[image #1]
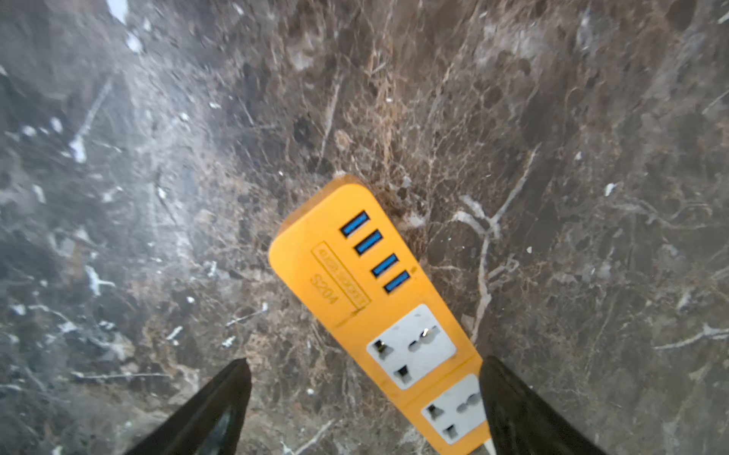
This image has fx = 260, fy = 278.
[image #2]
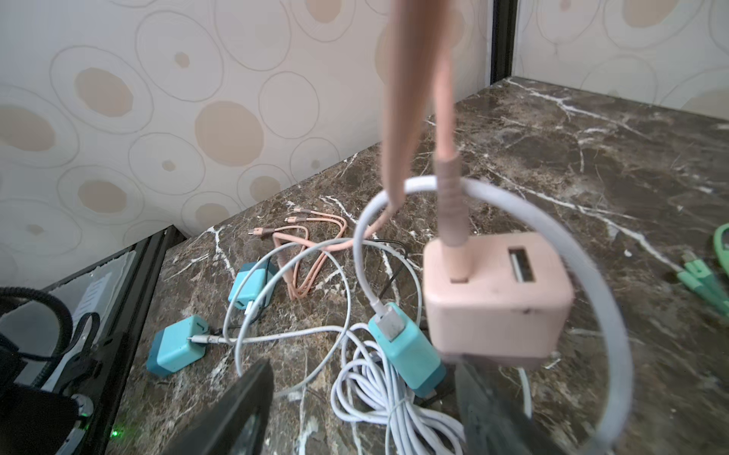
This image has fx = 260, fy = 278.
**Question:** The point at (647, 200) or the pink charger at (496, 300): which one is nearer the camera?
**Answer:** The pink charger at (496, 300).

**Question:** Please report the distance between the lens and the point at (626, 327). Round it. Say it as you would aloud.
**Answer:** Eighteen centimetres.

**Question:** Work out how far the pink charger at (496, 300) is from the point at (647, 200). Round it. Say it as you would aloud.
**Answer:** Twenty-nine centimetres.

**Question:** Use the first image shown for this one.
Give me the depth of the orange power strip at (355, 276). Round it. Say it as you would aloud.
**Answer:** Eleven centimetres.

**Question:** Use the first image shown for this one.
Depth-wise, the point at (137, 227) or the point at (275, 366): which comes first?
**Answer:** The point at (137, 227).

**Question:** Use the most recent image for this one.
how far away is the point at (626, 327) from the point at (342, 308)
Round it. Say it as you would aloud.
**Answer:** Twenty-two centimetres.

